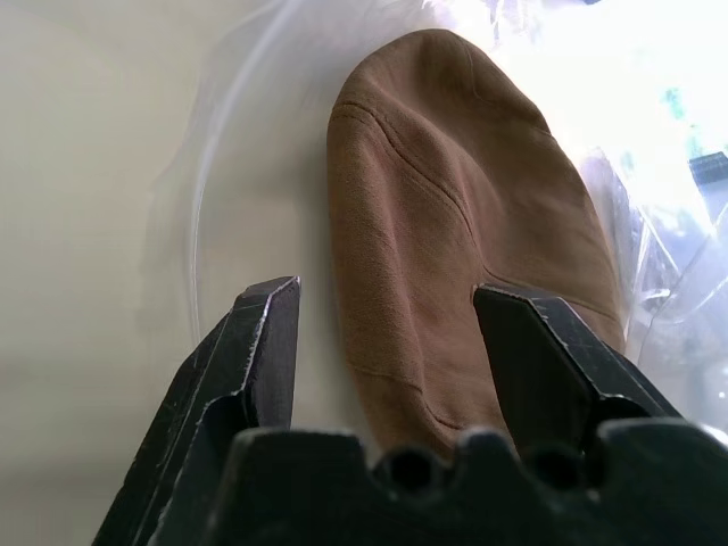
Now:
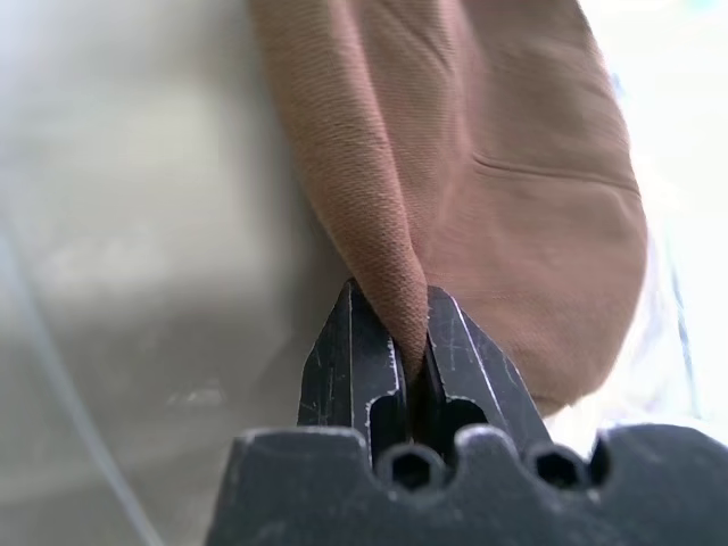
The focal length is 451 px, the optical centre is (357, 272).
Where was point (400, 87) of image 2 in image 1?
[425, 239]
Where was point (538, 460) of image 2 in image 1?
on the gripper
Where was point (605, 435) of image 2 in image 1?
on the gripper
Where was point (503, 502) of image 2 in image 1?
on the gripper
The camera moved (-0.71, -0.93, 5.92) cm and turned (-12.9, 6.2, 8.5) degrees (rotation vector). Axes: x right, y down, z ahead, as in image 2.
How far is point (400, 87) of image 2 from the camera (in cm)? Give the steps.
Match in image 1: (425, 239)
Lens distortion: small
Without the rotation = (425, 239) rotated by (12.9, -6.2, -8.5) degrees = (364, 128)
Parallax in y = 128 − 87 = 41 px
Pixels from centre = 128 − 272 = -144 px
Depth = (focal length × move down − pixels from centre × move ahead) / parallax = (451 × (-0.93) − (-144) × 5.92) / 41 = (-419.43 − (-852.48)) / 41 = 433.05 / 41 = 10.6 cm
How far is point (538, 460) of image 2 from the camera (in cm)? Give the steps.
Match in image 1: it moves with the camera, so can't triangulate
Depth by eye ≈ 5.7 cm
